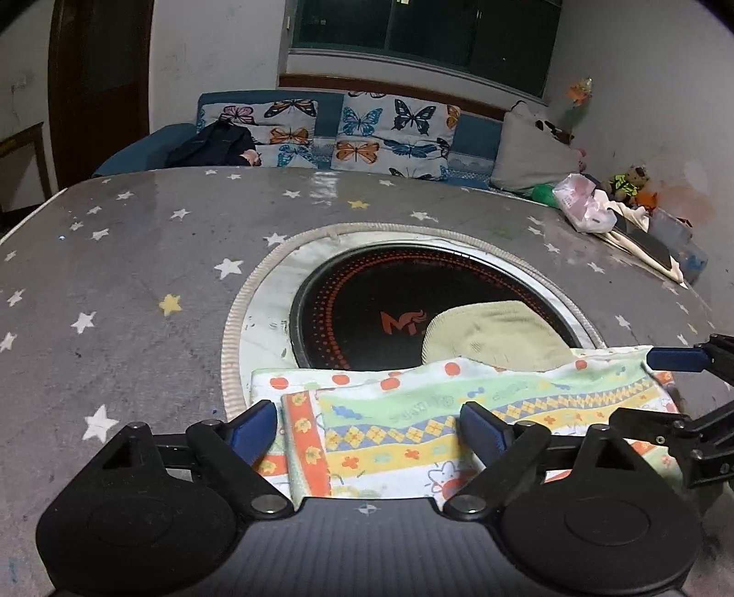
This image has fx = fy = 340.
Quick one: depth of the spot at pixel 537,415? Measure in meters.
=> Its depth is about 0.16 m.
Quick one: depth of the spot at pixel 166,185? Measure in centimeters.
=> Roughly 39 cm from the viewpoint.
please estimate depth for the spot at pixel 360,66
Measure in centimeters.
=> The camera is 184 cm from the spot at pixel 360,66.
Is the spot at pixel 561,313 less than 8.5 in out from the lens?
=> no
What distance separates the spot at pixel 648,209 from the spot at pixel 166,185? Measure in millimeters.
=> It's about 1932 mm.
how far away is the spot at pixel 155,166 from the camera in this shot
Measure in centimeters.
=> Around 100 cm.
